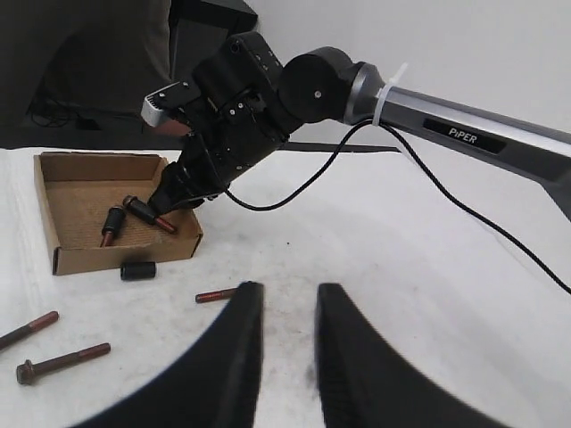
The desk seen at (428, 295) is less than 60 inches from camera, true? Yes.
What is the true 3D distance from the desk seen at (428, 295) to the point at (354, 219)? 6.5 inches.
what depth is the point at (327, 90) at 14.8 inches.
Is the point at (354, 219) further away from the camera than the point at (120, 300)? Yes.
how far apart the point at (349, 26) and the point at (212, 70) 29.8 inches.
Distance of the point at (483, 264) from the lens? 30.3 inches.
